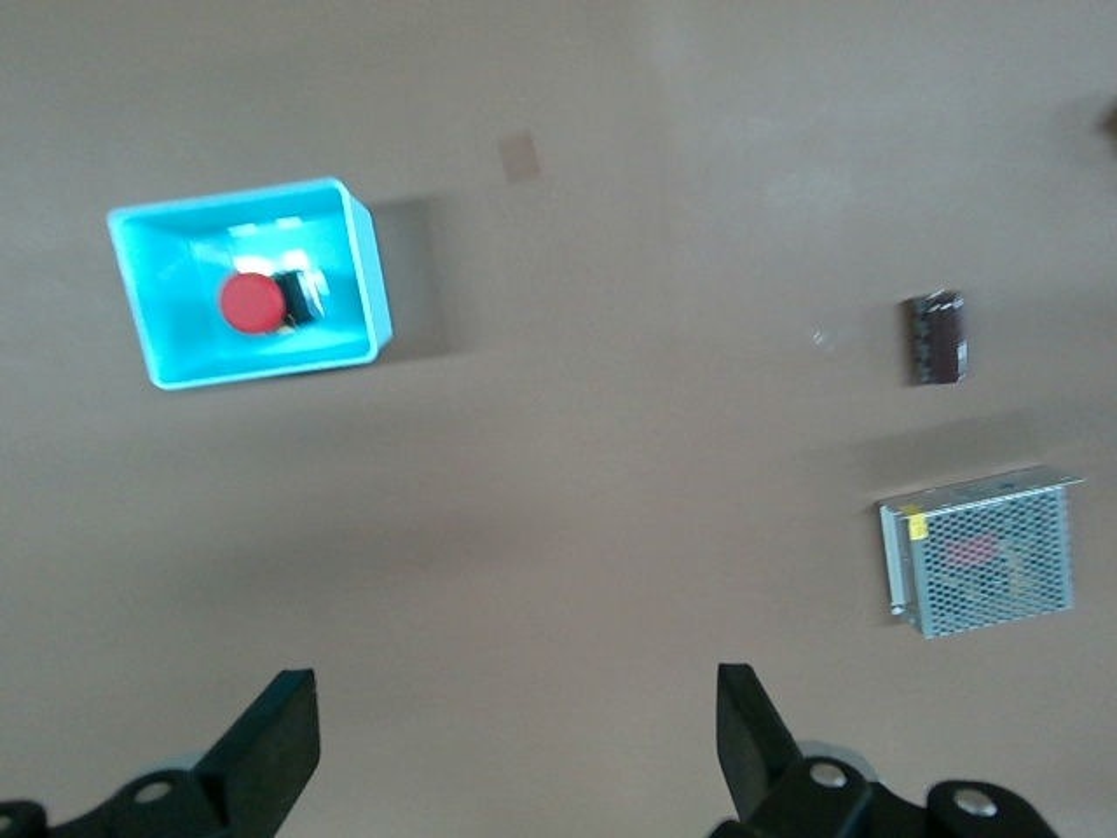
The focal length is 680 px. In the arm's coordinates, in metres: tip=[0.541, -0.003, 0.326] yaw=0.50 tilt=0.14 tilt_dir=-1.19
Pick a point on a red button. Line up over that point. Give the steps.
Red button: pixel (253, 306)
Where the gripper would land: (557, 406)
Error right in the image ≈ -0.178 m
Error up in the image ≈ 0.080 m
Image right, in the arm's axes = (cos(yaw), sin(yaw)) = (cos(0.50), sin(0.50)) = (0.878, 0.479)
Image up, in the arm's axes = (-sin(yaw), cos(yaw)) = (-0.479, 0.878)
Move = error right × image right + error up × image up = -0.178 × (0.878, 0.479) + 0.080 × (-0.479, 0.878) = (-0.195, -0.015) m
Target = tip + move = (0.541, -0.003) + (-0.195, -0.015) = (0.346, -0.018) m
Distance to move = √((-0.195)² + (-0.015)²) = 0.196 m
Lined up already (within 0.02 m)? 0.196 ≥ 0.02, so no
